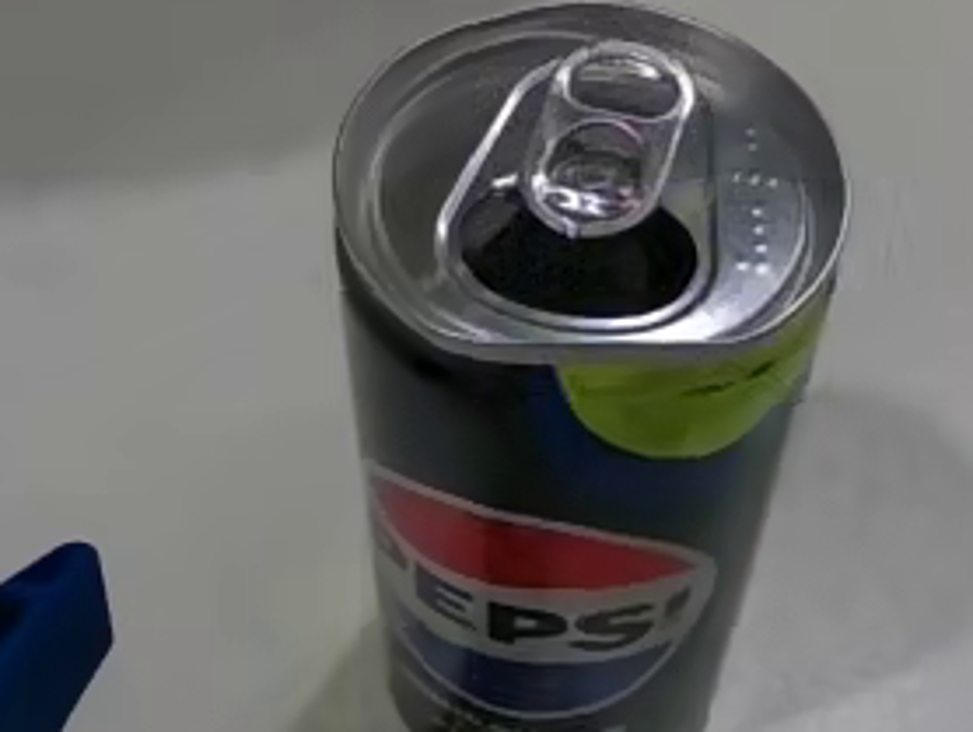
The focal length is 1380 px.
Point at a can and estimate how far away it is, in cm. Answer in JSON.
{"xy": [579, 323], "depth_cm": 12.8}
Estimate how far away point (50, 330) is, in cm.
24.7
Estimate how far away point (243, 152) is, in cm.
28.2
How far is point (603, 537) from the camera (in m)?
0.143
